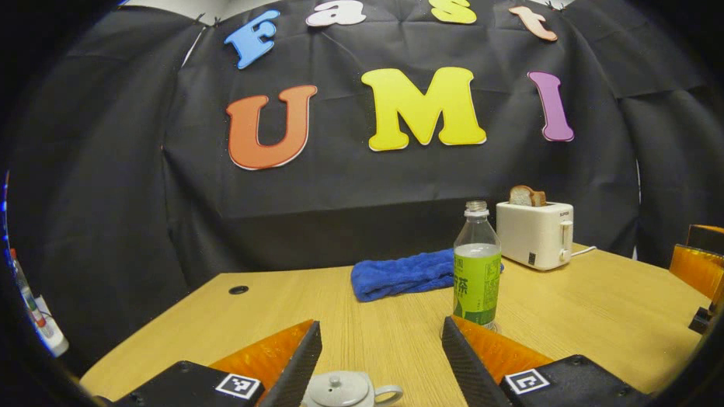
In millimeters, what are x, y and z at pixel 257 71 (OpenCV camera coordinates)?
(-383, -553, 726)

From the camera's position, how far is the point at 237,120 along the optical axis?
2.312 feet

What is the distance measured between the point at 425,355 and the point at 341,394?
0.524ft

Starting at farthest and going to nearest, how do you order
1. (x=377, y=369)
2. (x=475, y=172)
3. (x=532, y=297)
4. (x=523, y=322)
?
(x=475, y=172) → (x=532, y=297) → (x=523, y=322) → (x=377, y=369)

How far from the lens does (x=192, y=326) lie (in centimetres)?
33.6

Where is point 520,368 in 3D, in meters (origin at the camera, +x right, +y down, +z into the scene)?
(0.066, 0.077, 0.066)

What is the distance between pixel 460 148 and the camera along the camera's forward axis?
2.124ft

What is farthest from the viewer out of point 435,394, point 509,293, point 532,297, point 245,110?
point 245,110

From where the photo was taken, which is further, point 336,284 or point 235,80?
point 235,80

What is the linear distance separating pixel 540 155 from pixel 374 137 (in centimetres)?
52.0

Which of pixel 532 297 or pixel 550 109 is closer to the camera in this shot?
pixel 532 297

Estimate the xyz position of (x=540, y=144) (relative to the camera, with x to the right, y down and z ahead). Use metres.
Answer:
(0.551, -0.228, 0.613)

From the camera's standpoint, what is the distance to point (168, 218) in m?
0.658

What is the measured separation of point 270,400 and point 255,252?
0.691 metres

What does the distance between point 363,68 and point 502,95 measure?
17.51 inches

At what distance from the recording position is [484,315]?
0.804ft

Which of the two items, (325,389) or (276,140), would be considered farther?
(276,140)

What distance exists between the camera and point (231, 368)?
0.074 meters

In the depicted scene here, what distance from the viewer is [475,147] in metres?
0.642

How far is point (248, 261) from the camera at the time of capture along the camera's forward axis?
691mm

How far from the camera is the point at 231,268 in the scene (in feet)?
2.278

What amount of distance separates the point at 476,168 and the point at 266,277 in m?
0.686

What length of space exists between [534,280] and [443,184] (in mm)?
370
